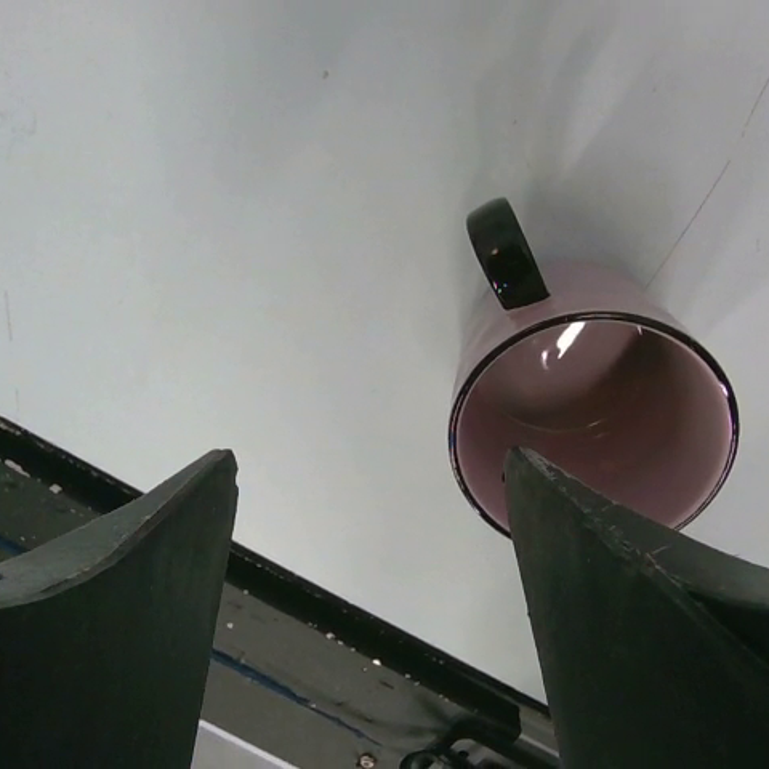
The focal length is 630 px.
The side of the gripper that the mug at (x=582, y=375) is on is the right.
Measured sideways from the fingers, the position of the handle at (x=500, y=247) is 3.9 cm to the right.
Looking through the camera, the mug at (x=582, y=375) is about 27.2 cm away.
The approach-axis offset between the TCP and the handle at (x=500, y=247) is 7.0 cm.
